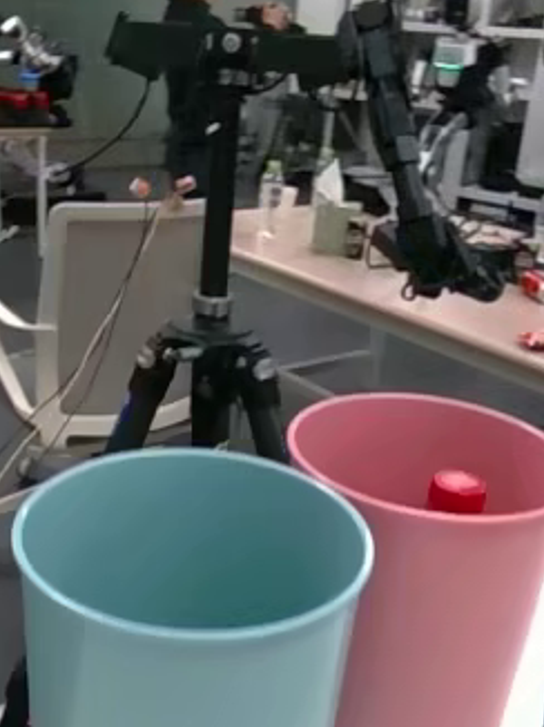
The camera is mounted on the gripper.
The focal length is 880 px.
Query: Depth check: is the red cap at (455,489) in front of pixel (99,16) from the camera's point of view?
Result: Yes.
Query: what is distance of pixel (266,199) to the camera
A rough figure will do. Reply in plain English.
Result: I'd say 260 cm.
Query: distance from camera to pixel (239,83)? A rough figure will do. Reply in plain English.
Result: I'd estimate 90 cm.
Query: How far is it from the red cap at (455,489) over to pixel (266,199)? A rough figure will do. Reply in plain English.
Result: The distance is about 219 cm.
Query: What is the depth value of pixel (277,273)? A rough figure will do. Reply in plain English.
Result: 228 cm from the camera.
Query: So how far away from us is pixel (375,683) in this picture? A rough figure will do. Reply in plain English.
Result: Roughly 47 cm.
